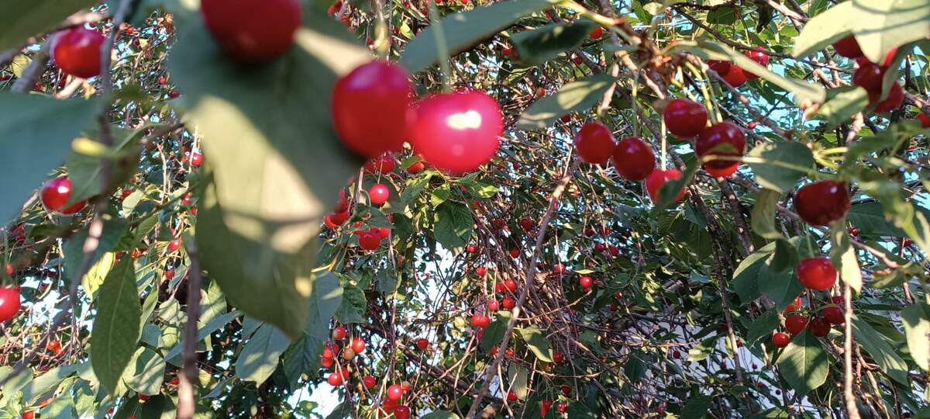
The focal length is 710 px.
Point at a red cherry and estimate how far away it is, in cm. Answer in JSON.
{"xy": [372, 108], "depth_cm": 14.1}
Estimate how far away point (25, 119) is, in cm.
16.2
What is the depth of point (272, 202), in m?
0.134
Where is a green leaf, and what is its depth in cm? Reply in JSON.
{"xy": [266, 162], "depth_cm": 13.6}
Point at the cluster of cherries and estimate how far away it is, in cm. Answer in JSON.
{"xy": [871, 74], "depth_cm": 26.7}
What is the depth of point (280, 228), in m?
0.134
